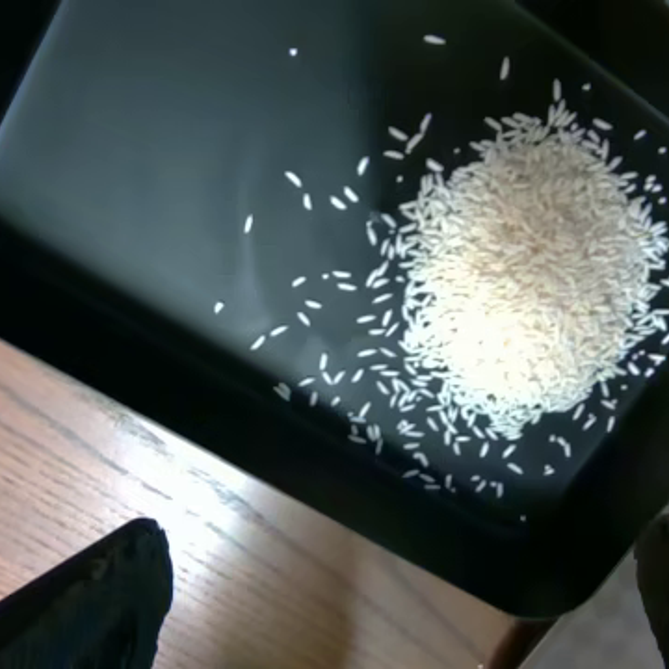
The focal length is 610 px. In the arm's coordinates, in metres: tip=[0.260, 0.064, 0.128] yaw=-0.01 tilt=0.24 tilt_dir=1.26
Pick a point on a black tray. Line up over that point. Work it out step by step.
Black tray: pixel (91, 275)
Spot straight below the gripper: (372, 344)
Offset right in the picture ≈ -0.100 m
Offset up in the picture ≈ 0.026 m
Picture right, in the arm's axes = (cos(yaw), sin(yaw)) = (cos(-0.01), sin(-0.01)) = (1.000, -0.010)
Picture up, in the arm's axes = (-sin(yaw), cos(yaw)) = (0.010, 1.000)
Move = offset right * picture right + offset up * picture up = -0.100 * (1.000, -0.010) + 0.026 * (0.010, 1.000) = (-0.100, 0.027) m
Goal = tip + move = (0.260, 0.064) + (-0.100, 0.027) = (0.160, 0.091) m
Length of the move = sqrt((-0.100)^2 + 0.027^2) = 0.104 m
Already lined up (within 0.02 m)? 0.104 >= 0.02, so no
